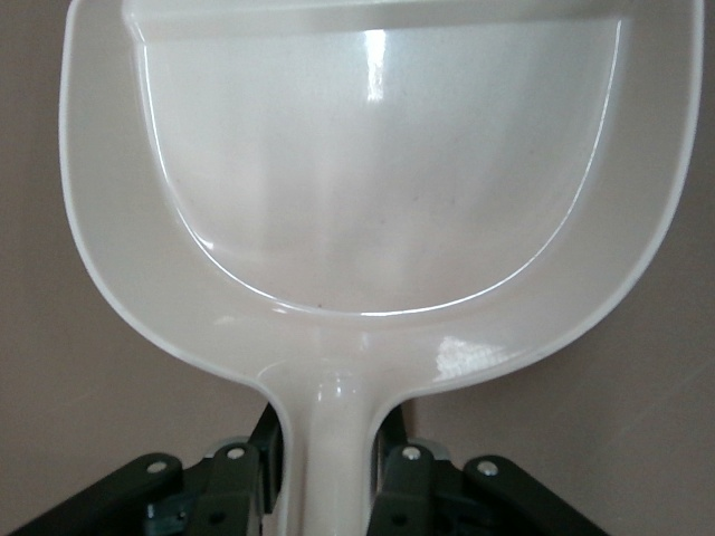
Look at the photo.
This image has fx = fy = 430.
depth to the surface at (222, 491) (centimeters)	9
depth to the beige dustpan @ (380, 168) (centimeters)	19
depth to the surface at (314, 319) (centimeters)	18
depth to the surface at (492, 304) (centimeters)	17
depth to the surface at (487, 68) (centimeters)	18
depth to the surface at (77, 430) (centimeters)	22
